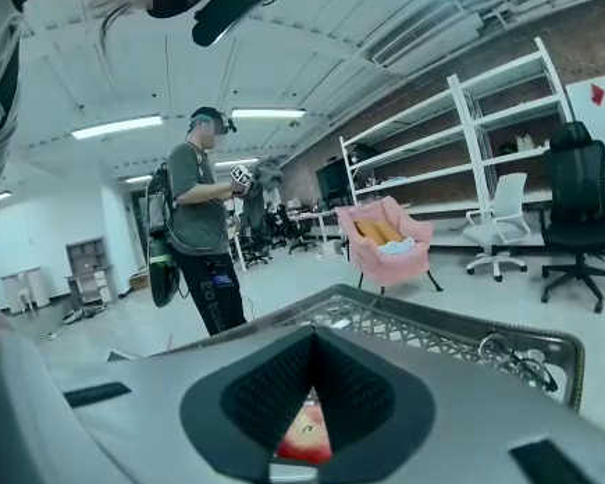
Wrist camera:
Query: Say the depth of the person at (202, 231).
Result: 0.89 m.
Query: Depth of the surface at (398, 124) minus depth of the surface at (348, 223)?
Result: 0.51 m.
Query: Is the surface at (252, 264) farther from the camera than the surface at (479, 74), or is it the other way around?
Result: The surface at (252, 264).
Query: So how far away from us is the surface at (363, 139) in this picture?
Result: 2.59 m.
Query: camera to the surface at (341, 46) distance pls
Result: 1.59 m.
